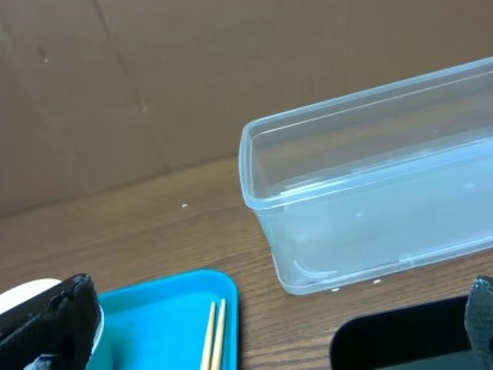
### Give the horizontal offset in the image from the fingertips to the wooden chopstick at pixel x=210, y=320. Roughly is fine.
0.06 metres to the left

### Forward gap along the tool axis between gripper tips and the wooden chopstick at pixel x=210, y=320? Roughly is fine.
0.17 metres

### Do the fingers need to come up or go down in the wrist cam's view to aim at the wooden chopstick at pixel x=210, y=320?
Down

